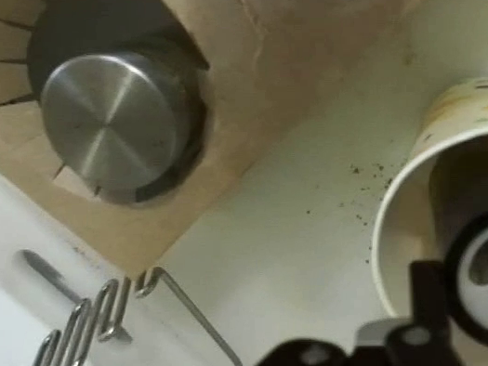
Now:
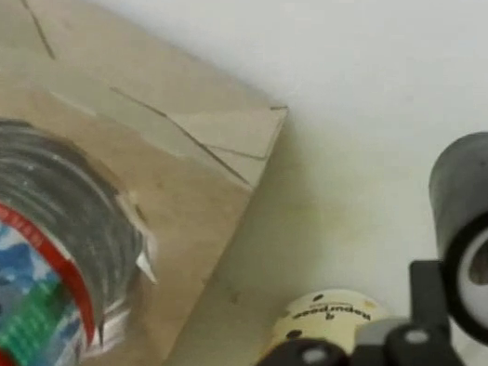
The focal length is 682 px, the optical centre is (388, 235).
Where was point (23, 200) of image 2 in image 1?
out of view
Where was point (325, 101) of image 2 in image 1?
out of view
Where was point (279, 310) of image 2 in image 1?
[443, 89]
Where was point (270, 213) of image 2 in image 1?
out of view
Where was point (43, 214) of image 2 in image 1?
out of view
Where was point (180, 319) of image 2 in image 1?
out of view
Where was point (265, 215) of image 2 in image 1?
out of view
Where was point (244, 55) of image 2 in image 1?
out of view
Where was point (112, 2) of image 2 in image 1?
out of view
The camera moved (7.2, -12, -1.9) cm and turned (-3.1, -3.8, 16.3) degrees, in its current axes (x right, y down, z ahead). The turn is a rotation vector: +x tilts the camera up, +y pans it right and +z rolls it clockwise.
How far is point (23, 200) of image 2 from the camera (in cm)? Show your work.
Same point in image 1: out of view, so can't triangulate
Depth by eye ≈ 17.3 cm
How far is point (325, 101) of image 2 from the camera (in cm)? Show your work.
Same point in image 1: out of view, so can't triangulate
Depth by eye ≈ 26.1 cm
